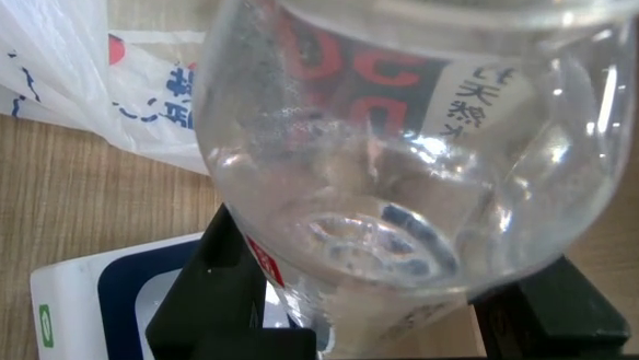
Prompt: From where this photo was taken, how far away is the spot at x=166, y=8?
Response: Its depth is about 28.0 centimeters.

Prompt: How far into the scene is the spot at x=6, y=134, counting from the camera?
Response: The camera is 18.9 centimeters from the spot at x=6, y=134.

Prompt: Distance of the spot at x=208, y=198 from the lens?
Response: Approximately 25.0 centimeters.

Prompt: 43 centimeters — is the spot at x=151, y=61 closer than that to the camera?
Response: Yes

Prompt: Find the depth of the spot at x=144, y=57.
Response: It's about 25.7 centimeters away.

